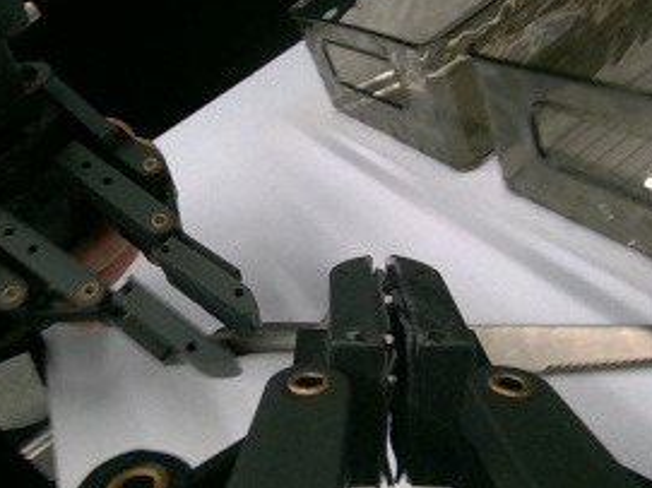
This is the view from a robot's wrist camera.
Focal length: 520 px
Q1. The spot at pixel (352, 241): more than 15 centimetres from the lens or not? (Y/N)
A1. Y.

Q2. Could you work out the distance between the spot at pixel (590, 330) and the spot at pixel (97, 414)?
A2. 24.1 centimetres.

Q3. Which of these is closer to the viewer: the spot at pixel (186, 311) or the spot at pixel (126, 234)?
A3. The spot at pixel (126, 234).

